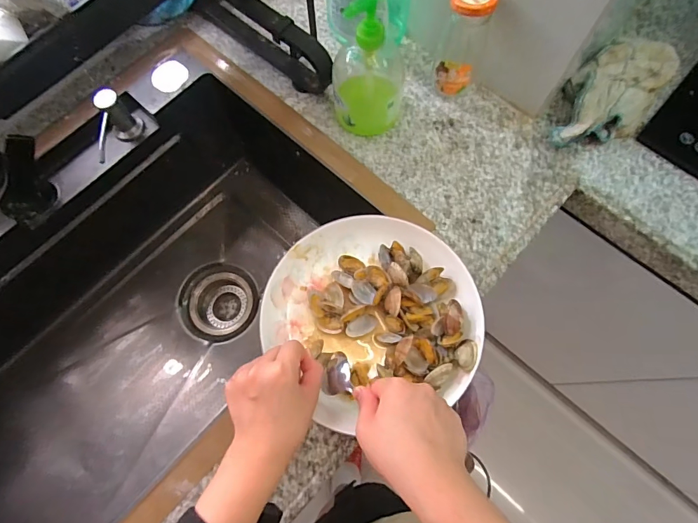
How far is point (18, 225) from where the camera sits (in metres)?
0.498

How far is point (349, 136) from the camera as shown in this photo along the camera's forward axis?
0.523 m

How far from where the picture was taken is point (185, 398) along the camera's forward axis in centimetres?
62.5

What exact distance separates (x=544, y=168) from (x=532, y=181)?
2.3 cm

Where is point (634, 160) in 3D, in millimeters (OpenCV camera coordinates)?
(353, -126, 509)

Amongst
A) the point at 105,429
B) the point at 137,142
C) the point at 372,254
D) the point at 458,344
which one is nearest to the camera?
the point at 458,344

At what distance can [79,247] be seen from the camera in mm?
612

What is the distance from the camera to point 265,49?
22.08 inches

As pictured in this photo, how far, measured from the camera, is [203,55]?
562 mm

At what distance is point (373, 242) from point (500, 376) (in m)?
0.967

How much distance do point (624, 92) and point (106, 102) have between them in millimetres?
638

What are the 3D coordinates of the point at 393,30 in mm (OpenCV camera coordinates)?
(60, -313, 547)

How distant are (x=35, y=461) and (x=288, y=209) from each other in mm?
559

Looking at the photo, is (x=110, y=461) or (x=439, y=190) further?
(x=110, y=461)

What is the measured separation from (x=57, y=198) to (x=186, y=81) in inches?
9.34

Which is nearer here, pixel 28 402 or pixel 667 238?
pixel 667 238

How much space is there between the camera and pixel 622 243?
51.0cm

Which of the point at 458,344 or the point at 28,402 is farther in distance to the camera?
the point at 28,402

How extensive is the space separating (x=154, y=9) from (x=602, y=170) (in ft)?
1.797

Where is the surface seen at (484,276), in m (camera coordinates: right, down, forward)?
(0.154, 0.017, 0.462)

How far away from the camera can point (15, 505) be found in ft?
1.910

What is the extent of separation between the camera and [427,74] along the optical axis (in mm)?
549

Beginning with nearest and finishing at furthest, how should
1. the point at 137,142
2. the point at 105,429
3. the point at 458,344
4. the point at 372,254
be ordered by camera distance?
the point at 458,344
the point at 372,254
the point at 137,142
the point at 105,429
